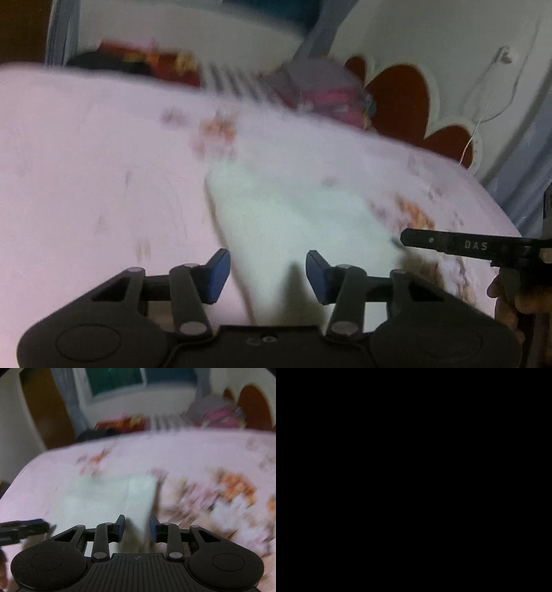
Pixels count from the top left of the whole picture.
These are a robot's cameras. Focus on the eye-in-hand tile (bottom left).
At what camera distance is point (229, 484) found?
21.1cm

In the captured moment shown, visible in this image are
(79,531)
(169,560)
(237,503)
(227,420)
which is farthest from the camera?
(227,420)

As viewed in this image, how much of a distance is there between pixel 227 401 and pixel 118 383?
1400 mm

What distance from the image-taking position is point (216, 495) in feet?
0.663

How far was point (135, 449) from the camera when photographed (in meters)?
0.362

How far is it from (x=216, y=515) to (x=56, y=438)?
2465 millimetres

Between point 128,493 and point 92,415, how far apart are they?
1.900 m

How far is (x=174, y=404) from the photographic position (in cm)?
146.6

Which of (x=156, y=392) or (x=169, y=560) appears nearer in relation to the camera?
(x=169, y=560)

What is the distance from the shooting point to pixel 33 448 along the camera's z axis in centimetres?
173.8

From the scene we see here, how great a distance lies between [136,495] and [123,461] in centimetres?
16.9

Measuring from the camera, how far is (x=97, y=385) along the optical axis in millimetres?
1327

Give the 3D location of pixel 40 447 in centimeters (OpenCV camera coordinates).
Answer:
(-192.7, -78.2, 189.7)

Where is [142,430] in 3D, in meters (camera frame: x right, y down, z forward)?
(0.038, -0.514, 1.084)

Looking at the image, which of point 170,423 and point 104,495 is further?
point 170,423

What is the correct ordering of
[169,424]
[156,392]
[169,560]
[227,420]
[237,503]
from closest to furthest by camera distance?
[169,560] < [237,503] < [227,420] < [169,424] < [156,392]

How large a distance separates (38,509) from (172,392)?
188.1 cm

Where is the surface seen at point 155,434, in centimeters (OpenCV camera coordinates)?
(5.8, -18.3, 41.7)

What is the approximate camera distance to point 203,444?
0.329m

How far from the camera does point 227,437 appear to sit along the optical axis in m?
0.346

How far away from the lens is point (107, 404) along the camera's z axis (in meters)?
1.512

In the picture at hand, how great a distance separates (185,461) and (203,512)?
141 millimetres

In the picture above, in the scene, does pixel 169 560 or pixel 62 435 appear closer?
pixel 169 560
